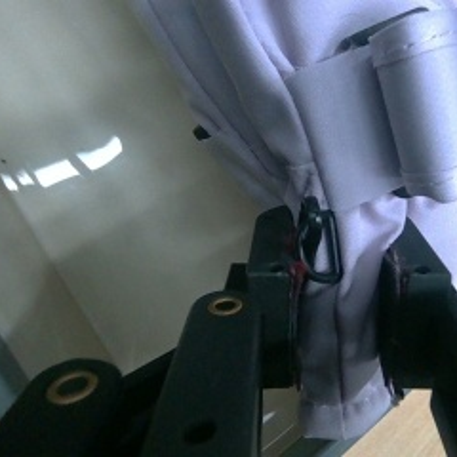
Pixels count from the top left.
Q1. The small black clip at [317, 221] — how long is it?
A1. 18 millimeters

